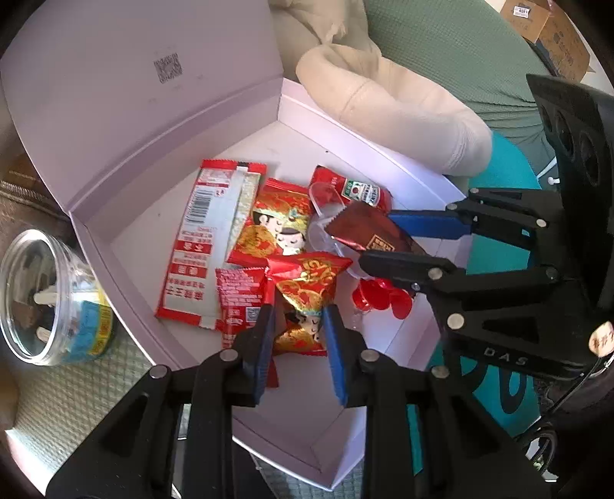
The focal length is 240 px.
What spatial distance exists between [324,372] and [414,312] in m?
0.079

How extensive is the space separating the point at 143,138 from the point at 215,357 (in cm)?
14.5

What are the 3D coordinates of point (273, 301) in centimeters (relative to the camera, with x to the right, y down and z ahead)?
(-1.4, 3.0, 12.6)

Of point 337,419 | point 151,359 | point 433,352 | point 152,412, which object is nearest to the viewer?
point 152,412

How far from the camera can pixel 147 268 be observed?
0.476ft

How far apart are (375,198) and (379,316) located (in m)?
0.100

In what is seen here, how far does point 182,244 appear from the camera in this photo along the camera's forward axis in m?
0.150

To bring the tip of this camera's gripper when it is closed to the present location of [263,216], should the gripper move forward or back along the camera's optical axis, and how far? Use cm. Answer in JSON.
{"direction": "forward", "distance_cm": 2.7}

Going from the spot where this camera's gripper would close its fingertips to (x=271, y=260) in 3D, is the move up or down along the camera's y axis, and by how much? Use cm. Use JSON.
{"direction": "up", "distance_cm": 2.7}

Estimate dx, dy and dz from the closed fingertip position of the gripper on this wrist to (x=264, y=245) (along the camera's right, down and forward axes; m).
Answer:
(-0.022, -0.036, 0.019)

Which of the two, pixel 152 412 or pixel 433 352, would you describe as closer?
pixel 152 412

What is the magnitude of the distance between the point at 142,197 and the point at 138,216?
0.058 feet

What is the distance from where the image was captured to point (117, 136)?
10.6 cm

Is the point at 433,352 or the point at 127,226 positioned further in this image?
the point at 127,226

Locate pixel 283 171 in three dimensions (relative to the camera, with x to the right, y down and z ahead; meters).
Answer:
(-0.015, -0.067, 0.202)

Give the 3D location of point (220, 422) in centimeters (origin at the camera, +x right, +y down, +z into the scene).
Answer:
(-2.1, 4.6, 4.6)

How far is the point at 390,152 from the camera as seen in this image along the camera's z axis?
0.588 ft

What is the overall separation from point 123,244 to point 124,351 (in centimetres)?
8.2

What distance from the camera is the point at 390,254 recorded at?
0.389ft

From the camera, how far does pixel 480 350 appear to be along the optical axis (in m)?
0.060

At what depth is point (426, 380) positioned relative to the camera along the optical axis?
64 millimetres

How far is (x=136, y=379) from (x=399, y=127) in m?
0.243

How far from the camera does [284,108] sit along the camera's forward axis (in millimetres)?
214

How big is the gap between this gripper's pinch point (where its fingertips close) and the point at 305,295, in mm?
12

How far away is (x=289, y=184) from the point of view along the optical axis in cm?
17.4

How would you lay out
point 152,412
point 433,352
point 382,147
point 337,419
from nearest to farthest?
point 152,412
point 433,352
point 337,419
point 382,147

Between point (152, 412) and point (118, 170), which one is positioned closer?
point (152, 412)
